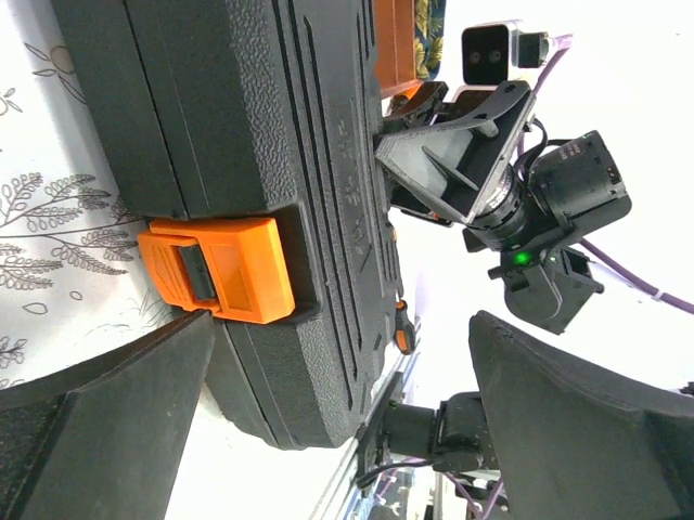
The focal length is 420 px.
far object the spot at [342, 269] vs the spot at [150, 161]: spot at [342, 269]
camera range to the spot at [256, 206] (centimeters): 13.3
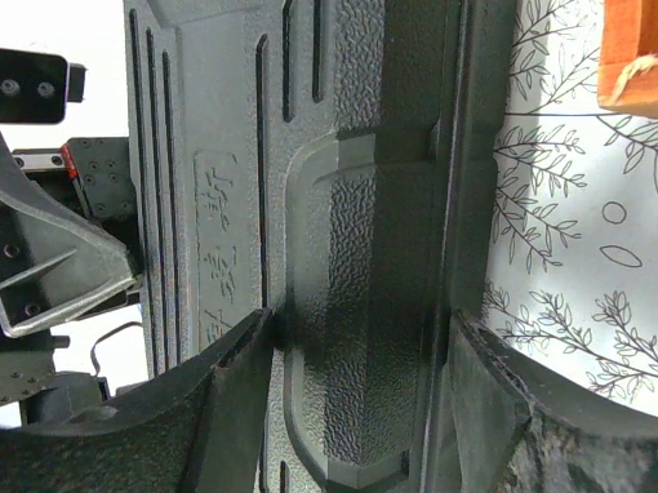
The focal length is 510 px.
far object the spot at [321, 432] vs the spot at [200, 78]: spot at [200, 78]
camera range to the spot at [440, 8] (centimeters): 11.4
